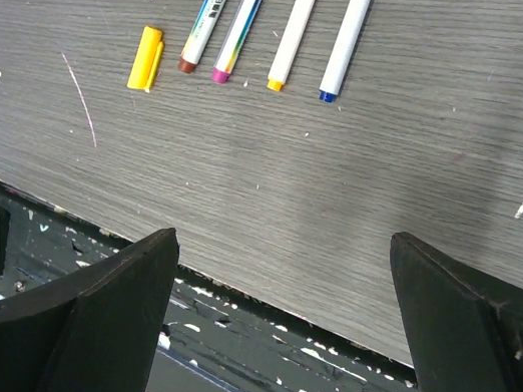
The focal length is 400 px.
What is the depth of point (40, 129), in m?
0.33
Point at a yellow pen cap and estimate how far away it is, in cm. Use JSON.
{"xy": [151, 46], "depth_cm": 25.3}
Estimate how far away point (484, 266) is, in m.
0.18
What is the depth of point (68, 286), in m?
0.09
